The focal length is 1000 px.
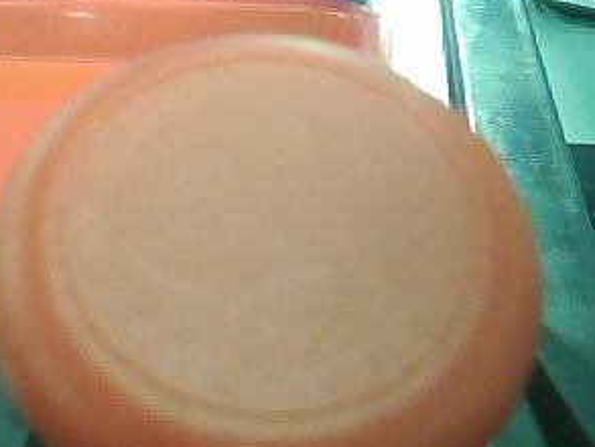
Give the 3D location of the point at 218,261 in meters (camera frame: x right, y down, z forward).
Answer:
(-0.006, 0.003, 0.077)

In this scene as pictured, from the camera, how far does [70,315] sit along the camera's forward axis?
75mm

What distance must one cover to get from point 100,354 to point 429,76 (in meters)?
0.392

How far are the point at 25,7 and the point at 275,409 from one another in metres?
0.417

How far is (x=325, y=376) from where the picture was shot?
0.074 m

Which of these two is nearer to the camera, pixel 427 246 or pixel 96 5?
pixel 427 246

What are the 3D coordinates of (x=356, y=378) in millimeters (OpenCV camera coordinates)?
(4, 11, 75)

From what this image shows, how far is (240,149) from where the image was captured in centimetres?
8.4

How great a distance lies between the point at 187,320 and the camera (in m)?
0.075

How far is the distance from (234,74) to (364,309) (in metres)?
0.026

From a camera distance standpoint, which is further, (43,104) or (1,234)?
(43,104)

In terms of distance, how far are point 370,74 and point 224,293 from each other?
0.089 feet

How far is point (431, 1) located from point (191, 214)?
455 millimetres

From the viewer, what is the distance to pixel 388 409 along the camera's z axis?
2.93 inches

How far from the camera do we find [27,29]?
45.8 centimetres

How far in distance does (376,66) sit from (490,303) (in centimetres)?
2.5

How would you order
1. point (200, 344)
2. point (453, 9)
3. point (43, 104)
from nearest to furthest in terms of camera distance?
point (200, 344) → point (43, 104) → point (453, 9)

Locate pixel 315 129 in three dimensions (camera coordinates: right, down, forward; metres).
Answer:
(0.002, -0.008, 0.086)

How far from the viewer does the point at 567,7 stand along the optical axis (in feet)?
7.430

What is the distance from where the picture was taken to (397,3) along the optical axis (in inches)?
20.24

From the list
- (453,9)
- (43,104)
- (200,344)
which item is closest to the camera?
(200,344)

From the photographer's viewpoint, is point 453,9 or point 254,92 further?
point 453,9

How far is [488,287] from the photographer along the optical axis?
0.081 metres
